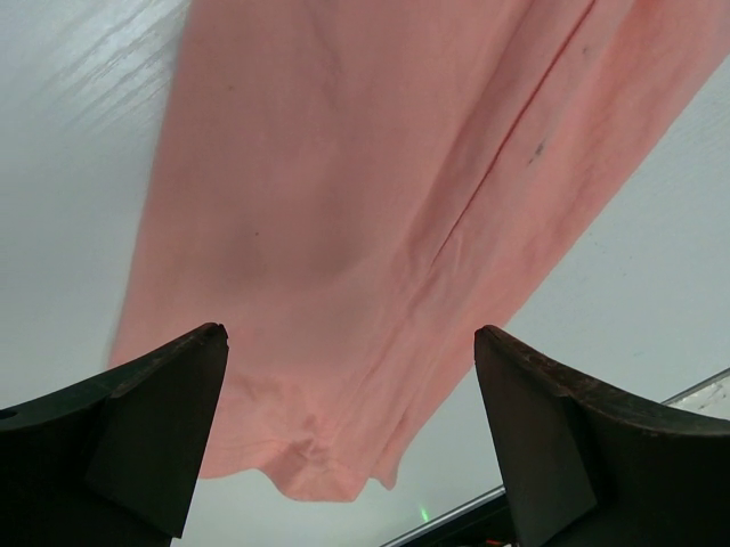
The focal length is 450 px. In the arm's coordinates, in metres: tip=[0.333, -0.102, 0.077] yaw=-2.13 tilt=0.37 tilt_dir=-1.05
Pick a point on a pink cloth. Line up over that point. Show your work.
Pink cloth: at (379, 168)
Spot straight below the gripper: (330, 242)
Error right in the picture ~ 0.022 m
Error up in the picture ~ 0.034 m
Picture right, in the arm's axes = (cos(yaw), sin(yaw)) = (cos(-2.13), sin(-2.13)) = (-0.531, -0.848)
Picture up, in the arm's axes = (-sin(yaw), cos(yaw)) = (0.848, -0.531)
Move = error right * picture right + error up * picture up = 0.022 * (-0.531, -0.848) + 0.034 * (0.848, -0.531) = (0.017, -0.037) m
Goal = tip + move = (0.333, -0.102) + (0.017, -0.037) = (0.350, -0.139) m
Distance to move = sqrt(0.017**2 + (-0.037)**2) = 0.041 m
Lined up before the move (within 0.02 m)? 0.041 >= 0.02, so no
